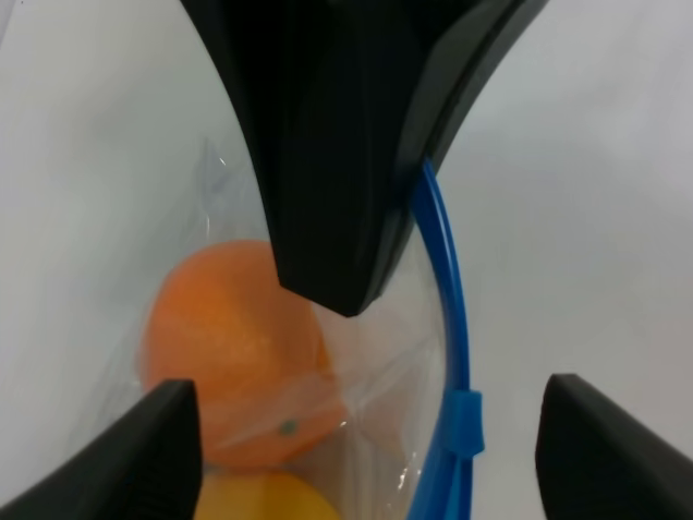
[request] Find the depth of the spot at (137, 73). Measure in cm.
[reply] ~38.9 cm.
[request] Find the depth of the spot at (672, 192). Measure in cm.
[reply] ~22.7 cm.
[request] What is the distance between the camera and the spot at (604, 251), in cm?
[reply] ~23.2 cm.
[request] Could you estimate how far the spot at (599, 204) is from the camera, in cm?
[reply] ~23.7 cm.
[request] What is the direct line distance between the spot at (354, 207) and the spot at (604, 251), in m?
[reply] ~0.157 m.
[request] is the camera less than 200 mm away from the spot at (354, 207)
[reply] Yes.
